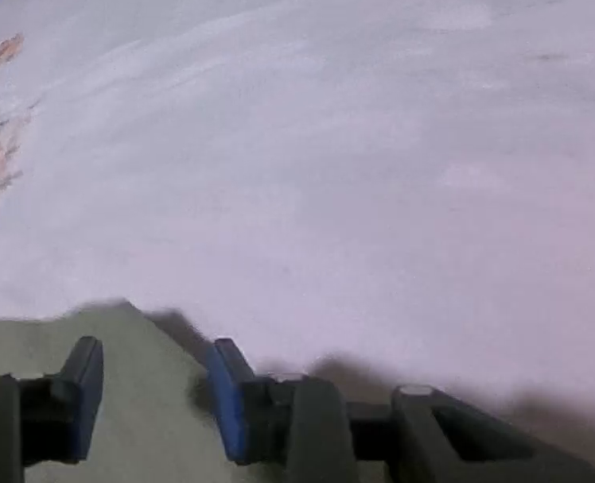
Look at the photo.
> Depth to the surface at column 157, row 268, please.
10.7 in
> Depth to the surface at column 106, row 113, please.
15.7 in
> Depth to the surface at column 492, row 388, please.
6.8 in
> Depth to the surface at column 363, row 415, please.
3.8 in
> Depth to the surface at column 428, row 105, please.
10.3 in
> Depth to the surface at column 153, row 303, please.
10.2 in
